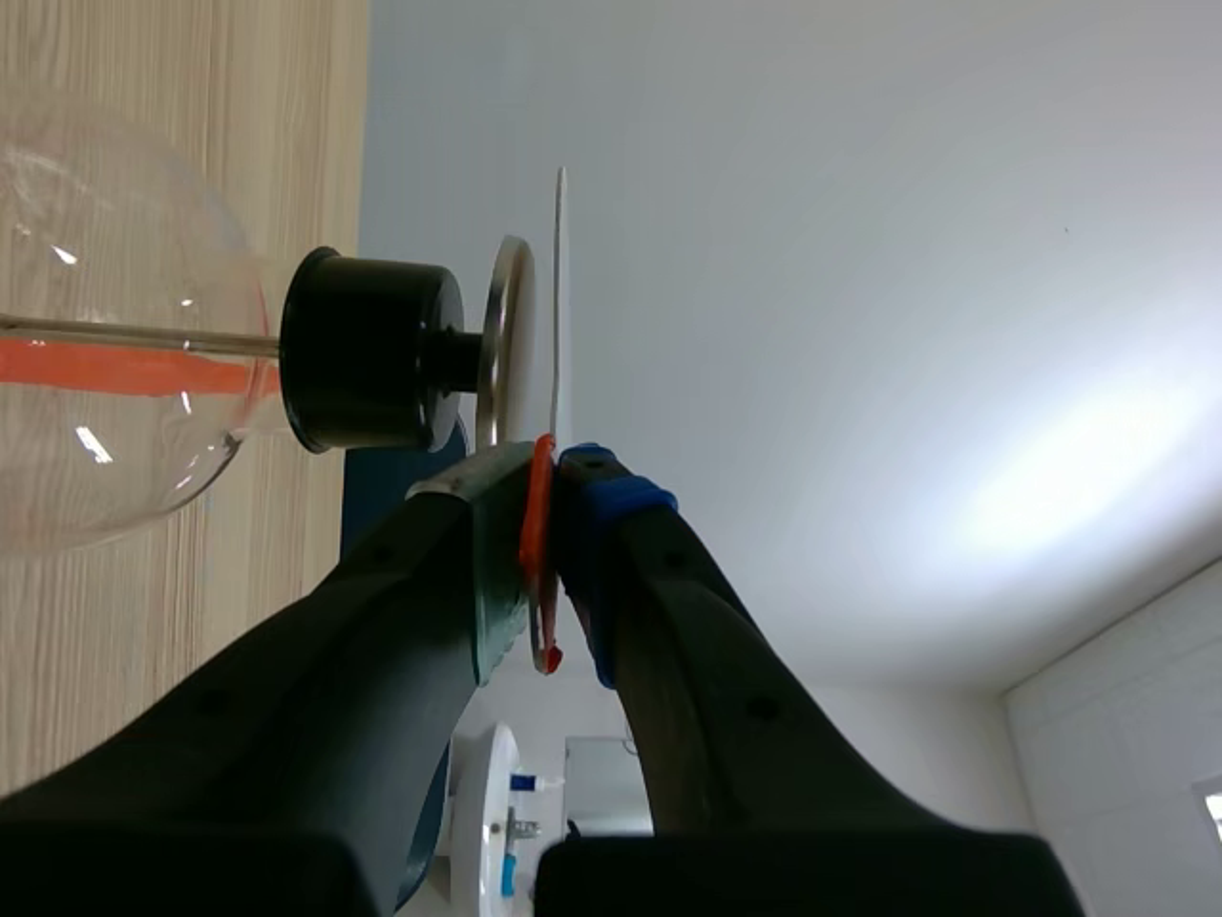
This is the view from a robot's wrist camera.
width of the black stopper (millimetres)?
Around 35 millimetres.

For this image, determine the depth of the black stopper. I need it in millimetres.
Around 132 millimetres.

